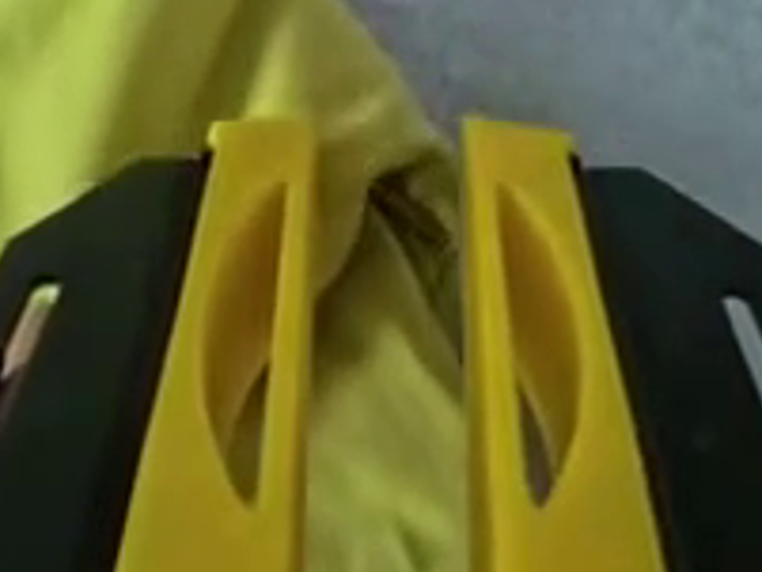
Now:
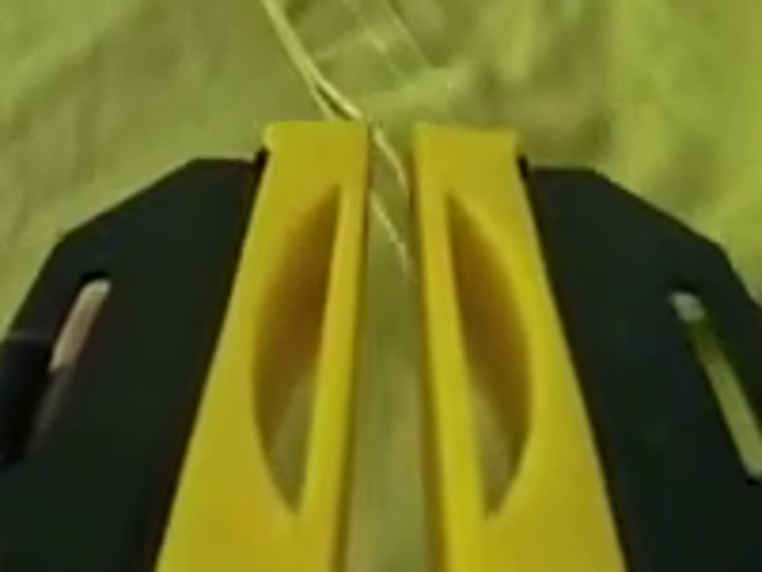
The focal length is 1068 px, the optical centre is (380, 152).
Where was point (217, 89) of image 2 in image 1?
out of view
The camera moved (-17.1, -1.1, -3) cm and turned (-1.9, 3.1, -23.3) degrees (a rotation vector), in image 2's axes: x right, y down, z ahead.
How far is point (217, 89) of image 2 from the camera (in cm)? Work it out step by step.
Same point in image 1: out of view, so can't triangulate
Depth by eye ≈ 30.4 cm
